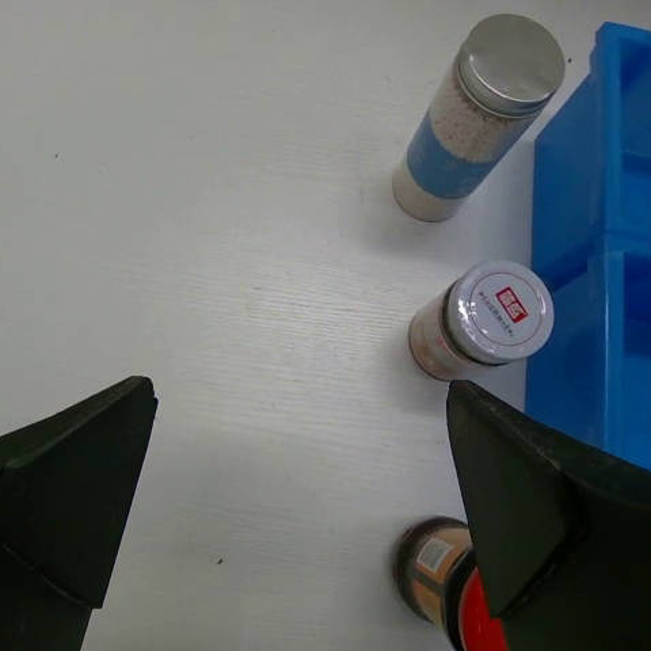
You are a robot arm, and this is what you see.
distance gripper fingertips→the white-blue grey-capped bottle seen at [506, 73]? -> 22.8 cm
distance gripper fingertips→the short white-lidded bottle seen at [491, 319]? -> 19.2 cm
